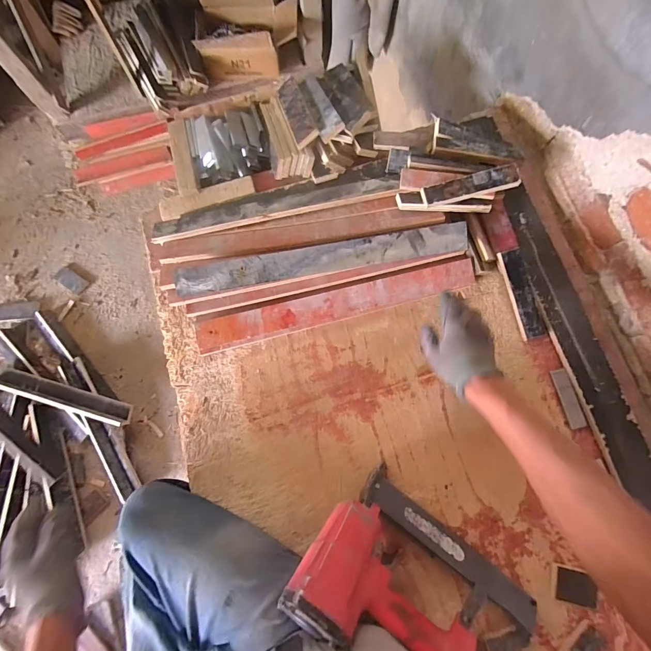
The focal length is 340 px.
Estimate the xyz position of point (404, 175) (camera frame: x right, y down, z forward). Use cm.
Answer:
(14.1, -26.9, 61.1)

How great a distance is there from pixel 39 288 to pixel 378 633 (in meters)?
1.65

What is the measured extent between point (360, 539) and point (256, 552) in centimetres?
15.2

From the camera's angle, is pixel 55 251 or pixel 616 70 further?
pixel 55 251

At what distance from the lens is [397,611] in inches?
17.63

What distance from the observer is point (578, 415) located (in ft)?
1.96

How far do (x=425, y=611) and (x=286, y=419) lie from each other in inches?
14.55

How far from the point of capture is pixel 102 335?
1.33 m

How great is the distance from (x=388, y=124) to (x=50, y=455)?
172.3 cm

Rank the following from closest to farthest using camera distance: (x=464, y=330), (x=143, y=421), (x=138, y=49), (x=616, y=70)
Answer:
(x=464, y=330)
(x=616, y=70)
(x=143, y=421)
(x=138, y=49)

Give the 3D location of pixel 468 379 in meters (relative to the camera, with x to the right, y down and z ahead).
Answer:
(0.185, 0.070, 0.441)

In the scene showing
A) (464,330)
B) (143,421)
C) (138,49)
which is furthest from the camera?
(138,49)

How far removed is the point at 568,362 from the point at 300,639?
60.4 cm

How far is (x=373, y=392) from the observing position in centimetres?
60.6

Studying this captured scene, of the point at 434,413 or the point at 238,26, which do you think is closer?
the point at 434,413

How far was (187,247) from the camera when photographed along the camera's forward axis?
61.6 centimetres

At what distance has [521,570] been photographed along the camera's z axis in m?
0.55

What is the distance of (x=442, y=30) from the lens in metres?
0.87

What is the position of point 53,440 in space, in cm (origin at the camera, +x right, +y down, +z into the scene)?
(-97.5, 41.2, 122.1)

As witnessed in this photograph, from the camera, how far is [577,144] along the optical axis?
625mm

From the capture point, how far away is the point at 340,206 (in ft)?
2.10

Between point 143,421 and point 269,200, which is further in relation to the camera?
point 143,421

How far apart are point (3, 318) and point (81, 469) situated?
705mm
